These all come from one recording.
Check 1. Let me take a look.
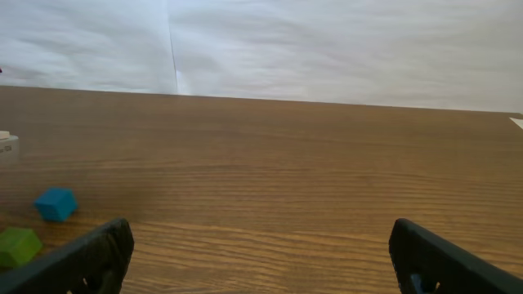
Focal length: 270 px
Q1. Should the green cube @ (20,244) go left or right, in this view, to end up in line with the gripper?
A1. Right

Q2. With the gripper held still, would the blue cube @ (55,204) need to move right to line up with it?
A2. Yep

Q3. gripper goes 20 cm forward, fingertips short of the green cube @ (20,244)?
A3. Nope

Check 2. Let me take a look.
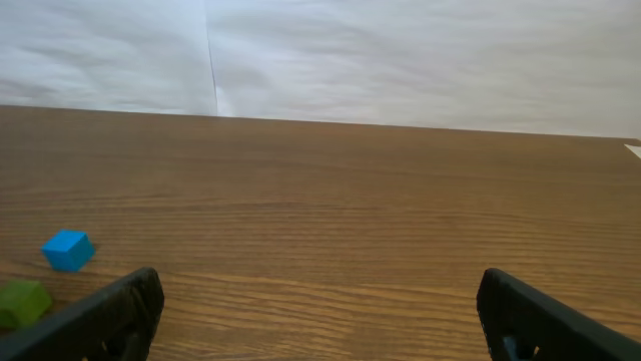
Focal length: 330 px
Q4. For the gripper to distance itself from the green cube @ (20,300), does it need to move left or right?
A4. Right

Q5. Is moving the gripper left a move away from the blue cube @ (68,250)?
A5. Nope

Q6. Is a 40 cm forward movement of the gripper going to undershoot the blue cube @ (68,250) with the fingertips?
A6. Nope

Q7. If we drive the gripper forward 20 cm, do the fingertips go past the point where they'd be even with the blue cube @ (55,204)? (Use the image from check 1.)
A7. Yep

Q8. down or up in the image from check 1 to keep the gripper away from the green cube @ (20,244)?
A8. Up

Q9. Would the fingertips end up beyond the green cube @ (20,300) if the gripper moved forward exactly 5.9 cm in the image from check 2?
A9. Nope

